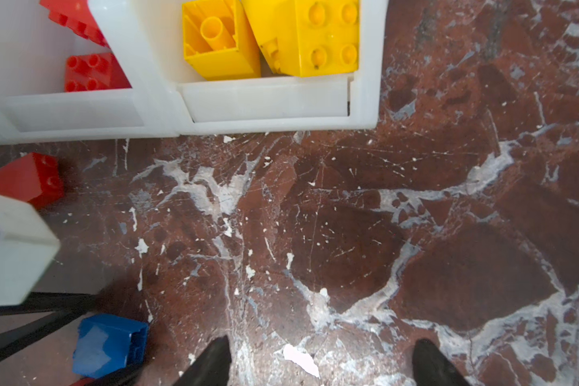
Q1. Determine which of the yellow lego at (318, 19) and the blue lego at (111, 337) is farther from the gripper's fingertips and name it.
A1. The blue lego

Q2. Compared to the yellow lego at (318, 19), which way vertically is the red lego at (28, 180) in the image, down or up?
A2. Down

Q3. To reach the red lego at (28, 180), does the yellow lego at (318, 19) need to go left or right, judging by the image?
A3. Left

